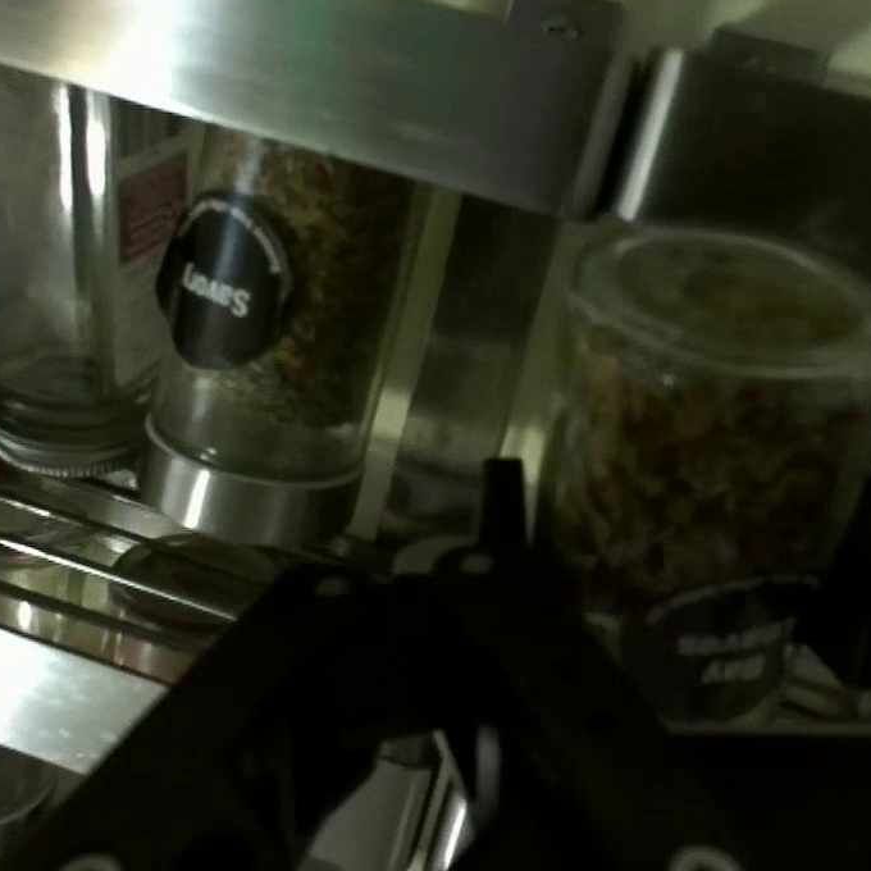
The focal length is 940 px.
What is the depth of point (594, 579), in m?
0.134
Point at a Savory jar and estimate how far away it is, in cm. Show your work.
Position in the image: (278, 309)
Edge pixels: (171, 322), (382, 370)
Apparent span = sqrt((382 - 171)^2 + (370 - 322)^2) = 216 px
True span: about 3.9 cm
Distance from the camera = focal length * true span / apparent span = 940 * 3.9 / 216 = 17.0 cm
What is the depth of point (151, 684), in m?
0.171
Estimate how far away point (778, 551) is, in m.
0.127
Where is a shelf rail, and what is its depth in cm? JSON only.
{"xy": [369, 77], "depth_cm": 13.7}
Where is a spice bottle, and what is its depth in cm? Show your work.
Position in the image: (716, 463)
Edge pixels: (559, 416), (844, 528)
Apparent span = sqrt((844 - 559)^2 + (528 - 416)^2) = 306 px
True span: about 4.2 cm
Distance from the camera = focal length * true span / apparent span = 940 * 4.2 / 306 = 12.9 cm
